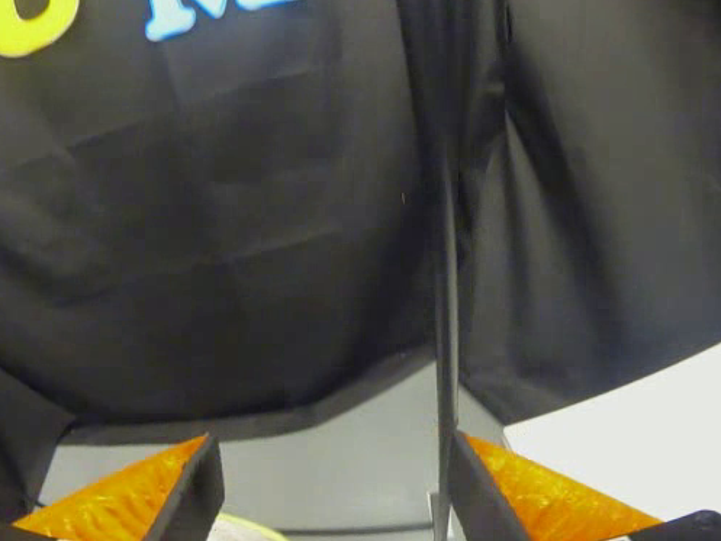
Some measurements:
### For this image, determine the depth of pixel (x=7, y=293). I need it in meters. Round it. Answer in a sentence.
The z-distance from the camera to pixel (x=7, y=293) is 0.81 meters.

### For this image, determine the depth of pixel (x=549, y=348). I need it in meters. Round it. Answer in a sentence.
The z-distance from the camera to pixel (x=549, y=348) is 0.99 meters.

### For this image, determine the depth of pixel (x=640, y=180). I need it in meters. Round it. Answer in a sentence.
The z-distance from the camera to pixel (x=640, y=180) is 0.69 meters.

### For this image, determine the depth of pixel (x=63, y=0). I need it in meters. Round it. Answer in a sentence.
The z-distance from the camera to pixel (x=63, y=0) is 0.63 meters.

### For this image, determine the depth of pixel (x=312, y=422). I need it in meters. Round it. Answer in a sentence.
The z-distance from the camera to pixel (x=312, y=422) is 1.17 meters.

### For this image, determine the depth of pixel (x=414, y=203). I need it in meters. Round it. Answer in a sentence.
The z-distance from the camera to pixel (x=414, y=203) is 1.02 meters.

